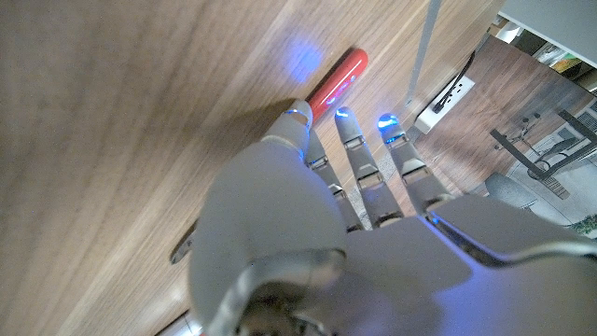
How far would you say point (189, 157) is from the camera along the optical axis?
0.307 feet

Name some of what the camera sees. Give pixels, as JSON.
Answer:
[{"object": "red rounded handle", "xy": [337, 83]}]
